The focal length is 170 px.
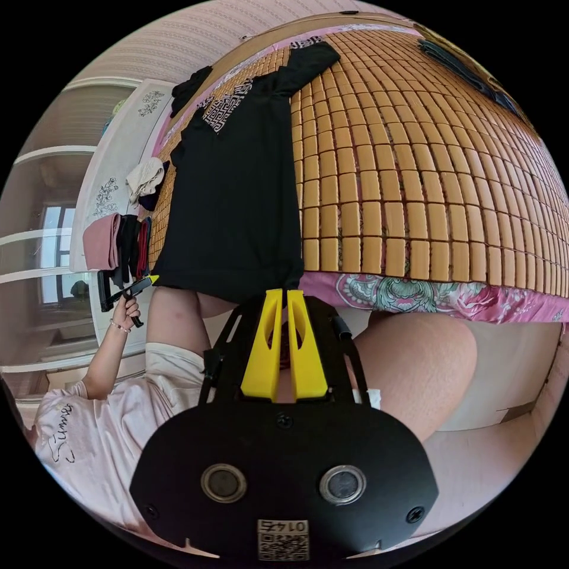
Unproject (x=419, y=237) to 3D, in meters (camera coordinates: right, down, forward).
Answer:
(0.141, -0.053, 0.133)

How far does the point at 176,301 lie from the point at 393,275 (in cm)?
57.1

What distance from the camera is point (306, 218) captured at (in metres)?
0.201

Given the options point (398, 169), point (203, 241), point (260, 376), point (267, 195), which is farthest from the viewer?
point (203, 241)

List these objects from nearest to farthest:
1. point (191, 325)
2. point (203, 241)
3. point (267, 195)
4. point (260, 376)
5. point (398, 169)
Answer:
point (260, 376) → point (398, 169) → point (267, 195) → point (203, 241) → point (191, 325)

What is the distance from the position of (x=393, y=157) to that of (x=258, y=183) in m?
0.200

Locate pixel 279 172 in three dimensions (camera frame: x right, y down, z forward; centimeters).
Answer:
(-0.5, -17.4, 21.3)

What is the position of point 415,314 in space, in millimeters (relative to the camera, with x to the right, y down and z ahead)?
(159, 29, 160)

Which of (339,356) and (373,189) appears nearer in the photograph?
(339,356)

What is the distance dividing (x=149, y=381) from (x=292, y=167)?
51.2 cm

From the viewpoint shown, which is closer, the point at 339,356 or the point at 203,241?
the point at 339,356

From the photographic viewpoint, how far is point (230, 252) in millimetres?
272

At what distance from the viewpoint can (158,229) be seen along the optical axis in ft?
1.777

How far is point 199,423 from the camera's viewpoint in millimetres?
41

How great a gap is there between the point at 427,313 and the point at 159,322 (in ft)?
2.014

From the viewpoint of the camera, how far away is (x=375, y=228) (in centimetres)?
15.7

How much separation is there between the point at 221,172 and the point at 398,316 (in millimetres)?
397

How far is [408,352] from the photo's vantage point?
0.411ft

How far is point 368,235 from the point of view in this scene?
0.162 metres

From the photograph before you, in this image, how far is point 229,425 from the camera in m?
0.042

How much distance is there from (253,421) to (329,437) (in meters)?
0.025

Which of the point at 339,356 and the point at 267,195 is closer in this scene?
the point at 339,356

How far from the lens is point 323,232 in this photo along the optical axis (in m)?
0.189
